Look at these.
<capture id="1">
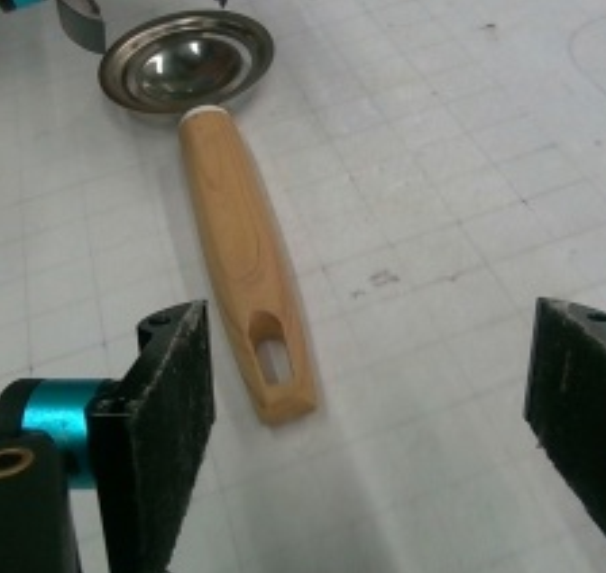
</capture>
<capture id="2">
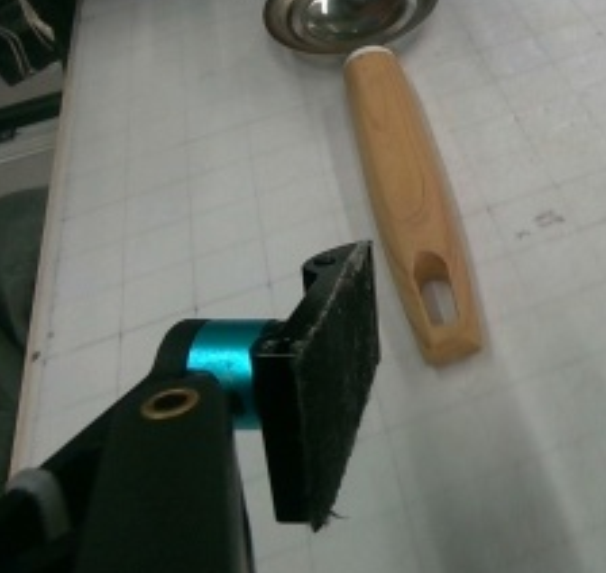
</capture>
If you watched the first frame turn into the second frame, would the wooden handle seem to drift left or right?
right
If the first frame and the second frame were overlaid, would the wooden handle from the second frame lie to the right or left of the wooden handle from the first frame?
right
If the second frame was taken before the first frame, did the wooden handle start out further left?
no
